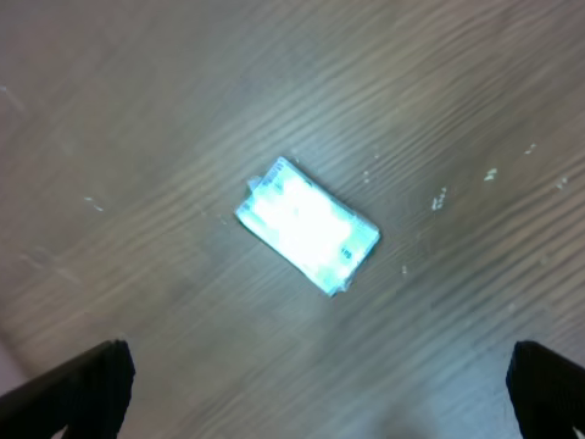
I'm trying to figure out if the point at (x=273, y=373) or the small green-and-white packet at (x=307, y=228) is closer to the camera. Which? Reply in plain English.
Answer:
It's the small green-and-white packet at (x=307, y=228).
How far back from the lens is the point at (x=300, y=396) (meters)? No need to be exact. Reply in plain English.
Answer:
The point at (x=300, y=396) sits about 0.31 metres away.
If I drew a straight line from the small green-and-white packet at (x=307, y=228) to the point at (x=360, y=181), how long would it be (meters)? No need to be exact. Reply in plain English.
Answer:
Somewhere around 0.06 metres.
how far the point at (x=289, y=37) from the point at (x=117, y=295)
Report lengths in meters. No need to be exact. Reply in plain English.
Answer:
Roughly 0.24 metres.
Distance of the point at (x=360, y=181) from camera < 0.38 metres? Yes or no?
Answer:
Yes.
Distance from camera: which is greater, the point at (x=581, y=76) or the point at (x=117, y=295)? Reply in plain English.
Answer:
The point at (x=117, y=295), by depth.
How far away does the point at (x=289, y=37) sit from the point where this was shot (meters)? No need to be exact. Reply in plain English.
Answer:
0.28 metres, roughly.
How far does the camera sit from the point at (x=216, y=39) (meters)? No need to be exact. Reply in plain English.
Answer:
The camera is 0.29 metres from the point at (x=216, y=39).
